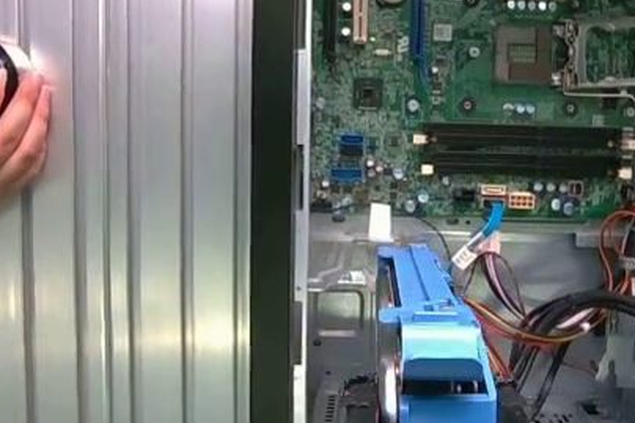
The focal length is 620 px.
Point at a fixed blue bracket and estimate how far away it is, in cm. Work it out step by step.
Location: (448, 390)
Endpoints: (401, 386), (491, 376)
Apparent span = sqrt((491 - 401)**2 + (386 - 376)**2) = 91 px
True span ~ 2.0 cm
Depth = focal length * true span / apparent span = 620 * 2.0 / 91 = 13.6 cm
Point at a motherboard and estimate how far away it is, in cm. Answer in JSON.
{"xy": [484, 44], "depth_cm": 44.5}
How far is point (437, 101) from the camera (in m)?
0.447
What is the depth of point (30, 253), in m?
0.468
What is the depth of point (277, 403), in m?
0.297
